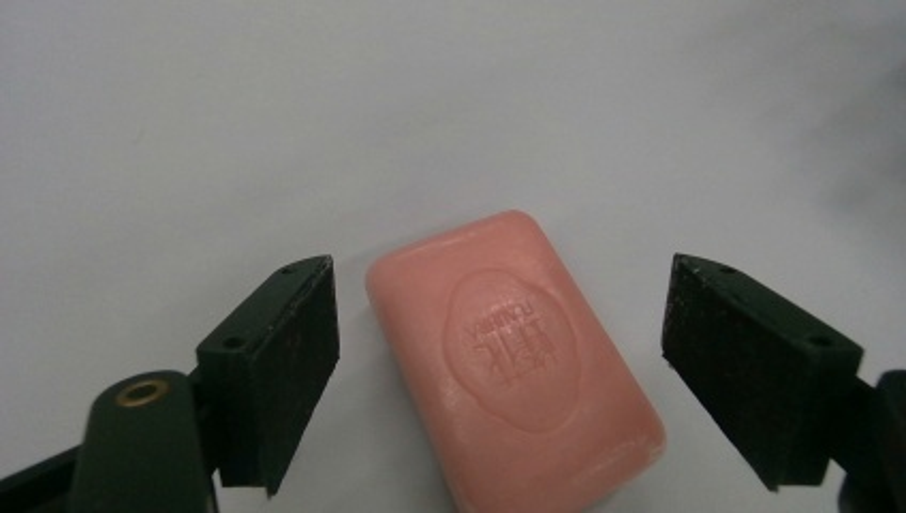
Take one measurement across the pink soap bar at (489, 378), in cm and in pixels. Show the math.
Physical span: about 5.1 cm
Edges: (419, 409), (604, 330)
Apparent span = sqrt((604 - 419)^2 + (409 - 330)^2) = 201 px
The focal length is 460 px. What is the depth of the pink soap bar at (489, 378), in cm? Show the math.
Distance = focal length * physical span / apparent span = 460 * 5.1 / 201 = 11.7 cm
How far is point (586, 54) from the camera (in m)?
0.210
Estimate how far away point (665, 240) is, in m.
0.165
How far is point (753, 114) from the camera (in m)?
0.199
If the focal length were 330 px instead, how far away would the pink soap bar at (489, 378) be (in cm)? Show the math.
Distance = focal length * physical span / apparent span = 330 * 5.1 / 201 = 8.4 cm
